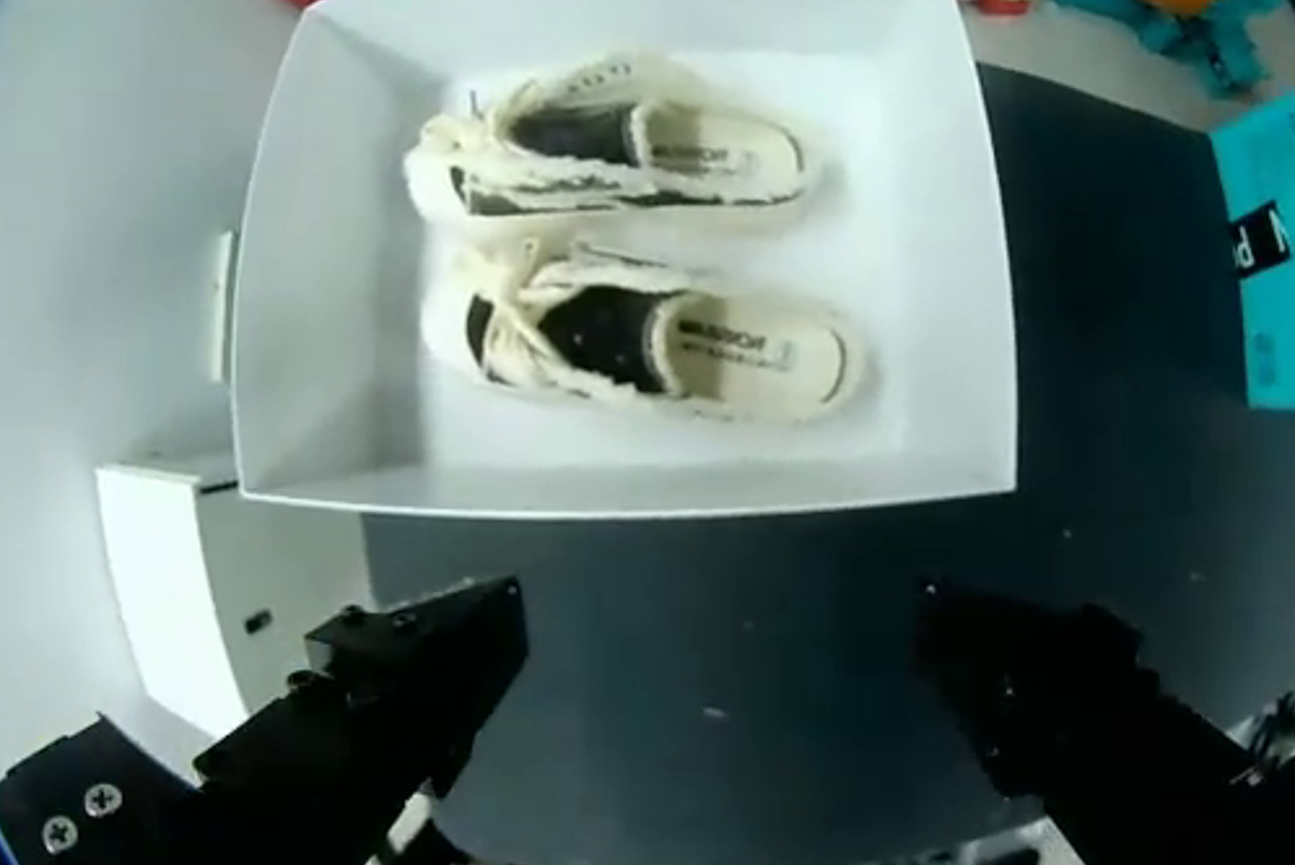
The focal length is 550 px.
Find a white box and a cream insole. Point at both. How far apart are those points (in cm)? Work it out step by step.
White box: pixel (826, 19), depth ≈ 29.1 cm
Cream insole: pixel (764, 357), depth ≈ 31.3 cm
Offset across the image ≈ 22.7 cm
Depth offset = 31.3 - 29.1 = 2.2 cm
Distance = sqrt(offset across the image^2 + depth offset^2) = sqrt(22.7^2 + 2.2^2) = 22.8 cm
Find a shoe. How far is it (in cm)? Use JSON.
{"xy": [551, 318], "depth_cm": 27.6}
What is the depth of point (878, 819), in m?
0.348
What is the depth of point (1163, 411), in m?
0.346
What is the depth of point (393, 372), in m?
0.339
